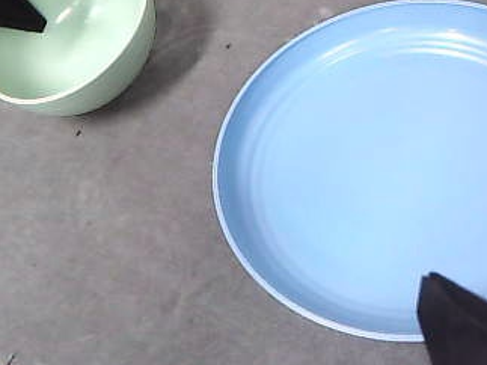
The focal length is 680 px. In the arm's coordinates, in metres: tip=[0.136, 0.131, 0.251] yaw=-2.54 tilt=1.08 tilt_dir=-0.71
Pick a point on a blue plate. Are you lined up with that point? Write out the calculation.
Blue plate: pixel (419, 165)
Going straight down, the gripper lands: below the image
Offset right in the image: about 0.044 m
Offset up in the image: about 0.159 m
Image right, in the arm's axes = (cos(yaw), sin(yaw)) = (cos(-2.54), sin(-2.54)) = (-0.824, -0.566)
Image up, in the arm's axes = (-sin(yaw), cos(yaw)) = (0.566, -0.824)
Move = offset right * image right + offset up * image up = 0.044 * (-0.824, -0.566) + 0.159 * (0.566, -0.824) = (0.054, -0.156) m
New position = tip + move = (0.136, 0.131) + (0.054, -0.156) = (0.190, -0.025) m
Length of the move = sqrt(0.054^2 + (-0.156)^2) = 0.165 m
Lined up (within 0.02 m)? 0.165 >= 0.02, so no
